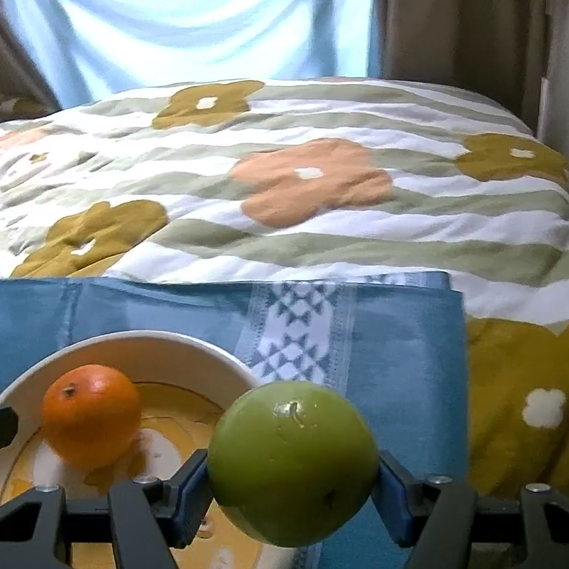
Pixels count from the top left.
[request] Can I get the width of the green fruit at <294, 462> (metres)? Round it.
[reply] about 0.05 metres
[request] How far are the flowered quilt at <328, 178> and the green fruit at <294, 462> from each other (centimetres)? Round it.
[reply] about 70 centimetres
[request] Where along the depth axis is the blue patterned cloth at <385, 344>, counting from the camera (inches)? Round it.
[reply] about 11 inches
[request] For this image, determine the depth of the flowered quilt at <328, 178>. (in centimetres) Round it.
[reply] about 73 centimetres
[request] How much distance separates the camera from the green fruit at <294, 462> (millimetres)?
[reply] about 110 millimetres
